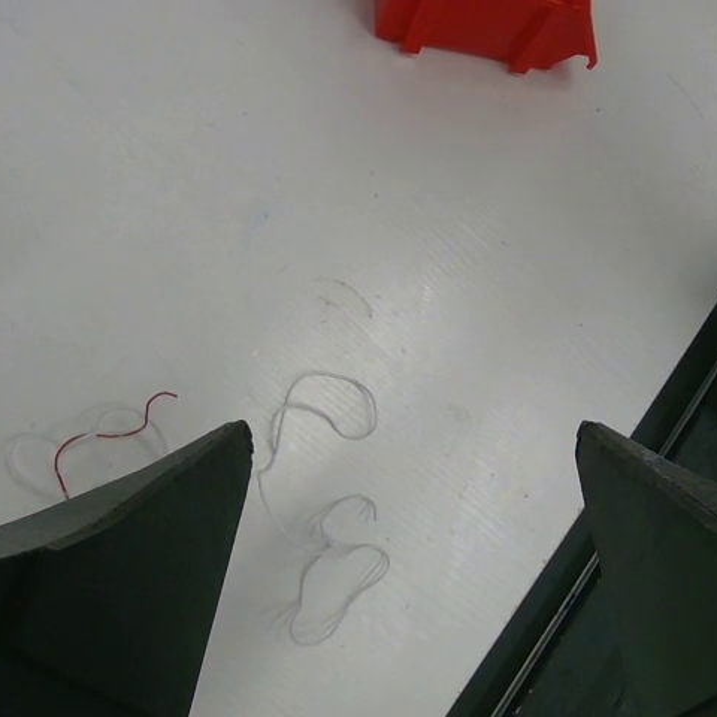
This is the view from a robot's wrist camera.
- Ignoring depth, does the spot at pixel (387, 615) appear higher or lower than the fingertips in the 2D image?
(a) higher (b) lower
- b
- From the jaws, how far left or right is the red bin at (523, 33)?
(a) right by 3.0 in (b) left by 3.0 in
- a
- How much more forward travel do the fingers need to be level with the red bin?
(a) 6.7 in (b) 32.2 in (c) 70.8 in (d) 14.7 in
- d
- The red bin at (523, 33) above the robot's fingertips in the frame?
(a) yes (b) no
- a
